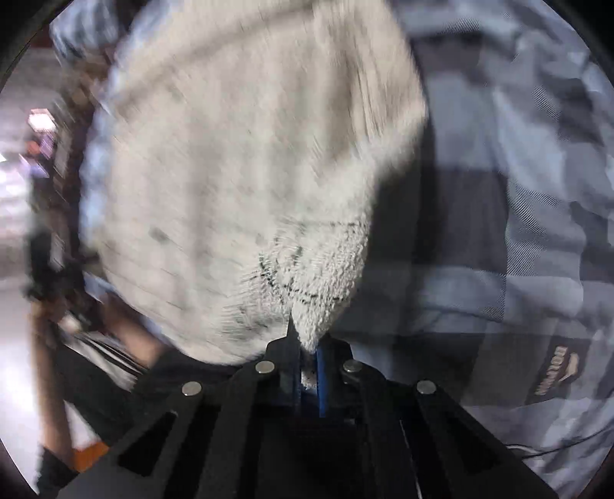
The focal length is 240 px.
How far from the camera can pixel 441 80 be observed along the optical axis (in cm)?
6.3

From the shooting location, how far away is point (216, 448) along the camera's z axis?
41mm

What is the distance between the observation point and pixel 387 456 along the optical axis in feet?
0.126
